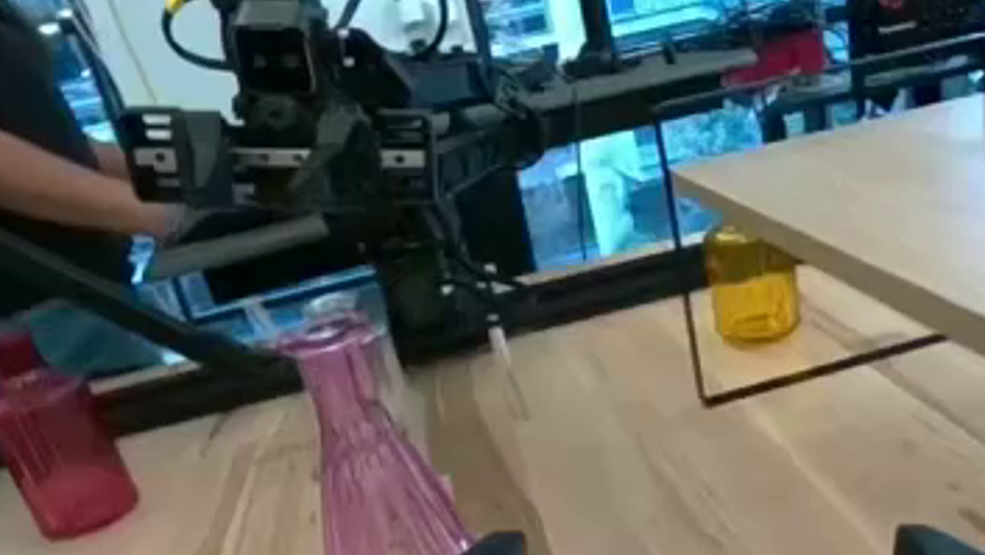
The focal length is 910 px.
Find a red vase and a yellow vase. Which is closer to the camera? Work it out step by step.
Red vase: at (48, 436), depth ≈ 53.4 cm
Yellow vase: at (752, 269), depth ≈ 61.3 cm
Depths: 53.4 < 61.3
Closer: red vase
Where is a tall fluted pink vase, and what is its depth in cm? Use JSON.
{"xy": [366, 492], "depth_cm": 33.0}
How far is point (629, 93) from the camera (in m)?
1.134
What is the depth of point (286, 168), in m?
0.539
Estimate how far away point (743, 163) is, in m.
0.463
